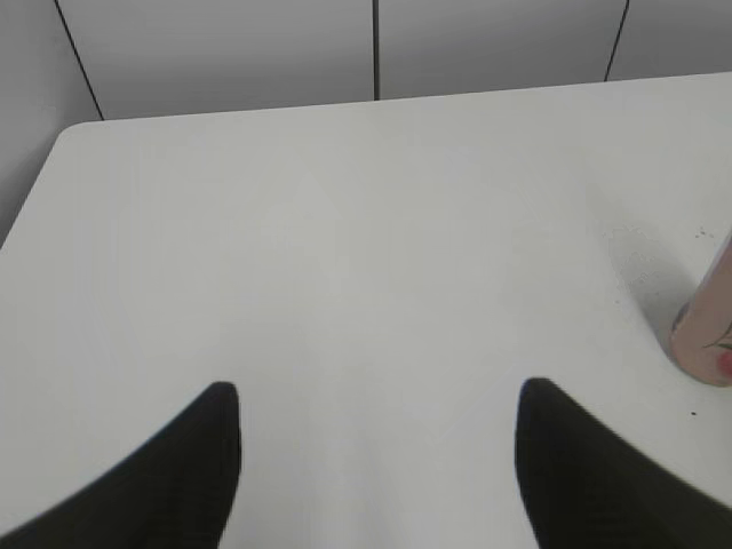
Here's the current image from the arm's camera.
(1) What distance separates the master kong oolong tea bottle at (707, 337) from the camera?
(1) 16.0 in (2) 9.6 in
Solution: 1
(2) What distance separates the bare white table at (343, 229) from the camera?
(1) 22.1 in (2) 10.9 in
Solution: 1
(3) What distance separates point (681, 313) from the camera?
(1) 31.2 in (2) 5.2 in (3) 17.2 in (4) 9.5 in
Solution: 3
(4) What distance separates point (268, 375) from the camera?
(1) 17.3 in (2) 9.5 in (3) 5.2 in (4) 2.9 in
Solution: 1
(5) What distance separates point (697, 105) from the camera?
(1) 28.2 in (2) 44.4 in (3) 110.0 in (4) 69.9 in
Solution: 1
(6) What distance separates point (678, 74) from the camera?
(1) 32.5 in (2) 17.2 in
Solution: 1
